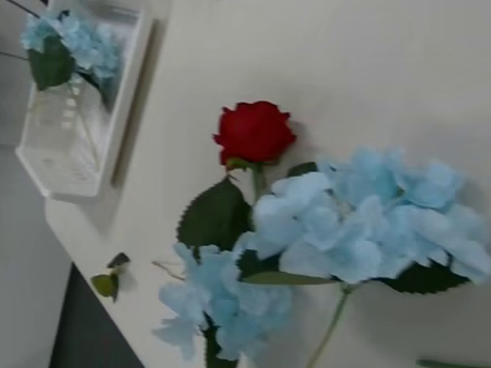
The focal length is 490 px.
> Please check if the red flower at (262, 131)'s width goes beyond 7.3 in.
no
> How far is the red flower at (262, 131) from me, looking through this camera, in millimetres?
In camera coordinates, the red flower at (262, 131) has a depth of 487 mm.
